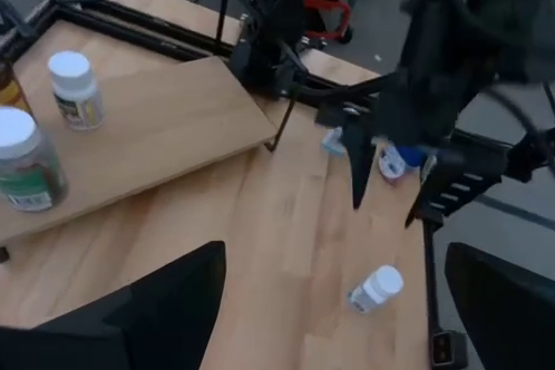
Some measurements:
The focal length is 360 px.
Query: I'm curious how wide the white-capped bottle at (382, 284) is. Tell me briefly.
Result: Close to 38 millimetres.
